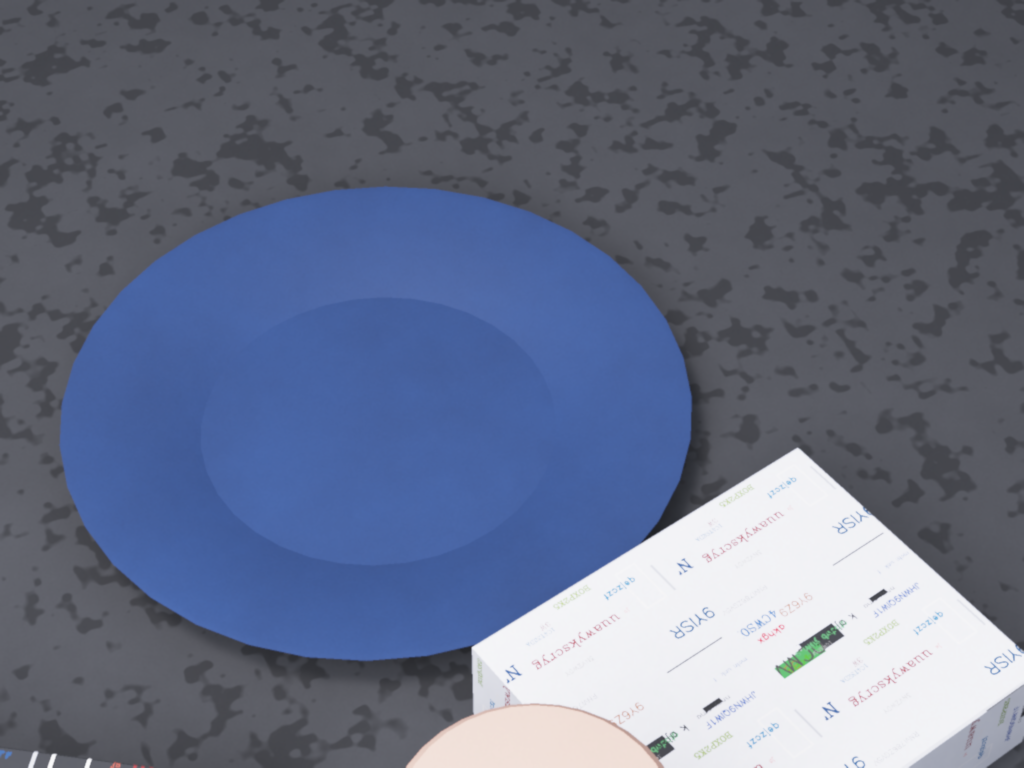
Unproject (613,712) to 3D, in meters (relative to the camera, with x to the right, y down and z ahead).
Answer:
(0.028, 0.090, 0.598)

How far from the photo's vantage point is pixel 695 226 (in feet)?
2.565

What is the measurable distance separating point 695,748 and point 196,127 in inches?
13.58

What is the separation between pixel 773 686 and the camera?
0.603 meters

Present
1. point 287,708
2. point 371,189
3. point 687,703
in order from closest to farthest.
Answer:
point 687,703
point 287,708
point 371,189

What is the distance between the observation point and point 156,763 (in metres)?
0.631

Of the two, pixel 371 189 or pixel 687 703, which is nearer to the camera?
pixel 687 703

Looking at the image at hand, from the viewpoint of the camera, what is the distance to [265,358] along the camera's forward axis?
0.733 meters

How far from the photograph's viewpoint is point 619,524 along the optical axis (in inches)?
26.46

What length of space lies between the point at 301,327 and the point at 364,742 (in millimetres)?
167

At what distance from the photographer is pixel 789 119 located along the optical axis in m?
0.821

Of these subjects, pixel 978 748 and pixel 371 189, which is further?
pixel 371 189

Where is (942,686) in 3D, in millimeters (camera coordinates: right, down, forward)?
(120, 84, 603)

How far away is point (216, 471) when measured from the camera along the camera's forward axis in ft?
2.296

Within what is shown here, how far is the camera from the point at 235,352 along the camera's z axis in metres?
0.735

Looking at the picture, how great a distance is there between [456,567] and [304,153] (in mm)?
208

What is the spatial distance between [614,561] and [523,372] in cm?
11.4

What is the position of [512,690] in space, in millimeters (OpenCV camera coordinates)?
(0, 85, 603)

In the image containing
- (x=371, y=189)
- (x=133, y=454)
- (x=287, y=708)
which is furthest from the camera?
(x=371, y=189)

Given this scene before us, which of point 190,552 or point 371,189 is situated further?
point 371,189

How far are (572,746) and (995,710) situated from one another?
169mm

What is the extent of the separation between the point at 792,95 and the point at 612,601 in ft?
0.921

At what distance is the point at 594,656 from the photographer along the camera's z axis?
61.0 centimetres
